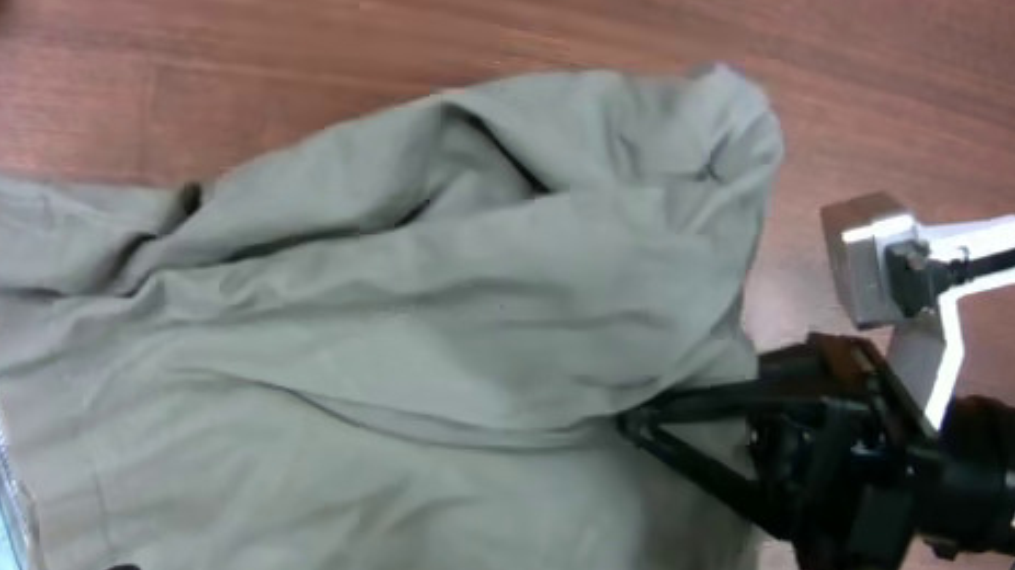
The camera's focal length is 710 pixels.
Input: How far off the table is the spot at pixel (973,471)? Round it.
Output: 11cm.
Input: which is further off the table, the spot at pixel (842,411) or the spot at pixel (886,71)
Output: The spot at pixel (842,411).
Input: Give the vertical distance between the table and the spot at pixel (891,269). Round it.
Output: 10cm.
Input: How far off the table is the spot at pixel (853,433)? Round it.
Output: 9cm.
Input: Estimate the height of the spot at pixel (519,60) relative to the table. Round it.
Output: 0cm.
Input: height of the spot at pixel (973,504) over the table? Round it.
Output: 11cm.
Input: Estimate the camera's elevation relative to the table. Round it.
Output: 27cm.
